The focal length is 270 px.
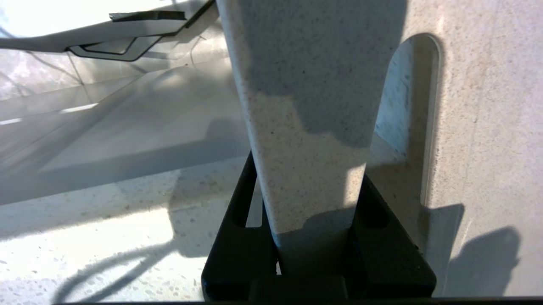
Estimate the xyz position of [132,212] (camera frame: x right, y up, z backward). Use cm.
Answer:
(-7.4, -3.1, -14.5)

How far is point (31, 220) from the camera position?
14.8 cm

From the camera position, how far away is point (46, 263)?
0.15 metres

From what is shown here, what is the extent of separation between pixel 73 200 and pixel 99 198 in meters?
0.02

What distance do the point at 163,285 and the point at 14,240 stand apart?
0.264 feet

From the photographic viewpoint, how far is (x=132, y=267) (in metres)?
0.16

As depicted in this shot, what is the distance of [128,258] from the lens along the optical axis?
0.15m

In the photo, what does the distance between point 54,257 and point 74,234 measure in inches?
0.81

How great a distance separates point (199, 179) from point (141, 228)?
0.04 m

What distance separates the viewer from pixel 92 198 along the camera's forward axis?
6.09 inches

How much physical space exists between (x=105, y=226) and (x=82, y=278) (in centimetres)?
4.1

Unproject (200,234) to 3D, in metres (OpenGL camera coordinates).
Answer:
(-0.040, -0.045, -0.153)

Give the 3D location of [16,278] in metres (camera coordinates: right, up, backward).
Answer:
(-0.143, -0.070, -0.152)

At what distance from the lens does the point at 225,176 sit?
0.15m

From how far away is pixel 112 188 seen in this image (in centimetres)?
15.9

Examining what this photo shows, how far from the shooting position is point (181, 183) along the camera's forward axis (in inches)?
6.11

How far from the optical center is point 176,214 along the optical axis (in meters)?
0.15

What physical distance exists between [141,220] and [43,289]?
3.02 inches
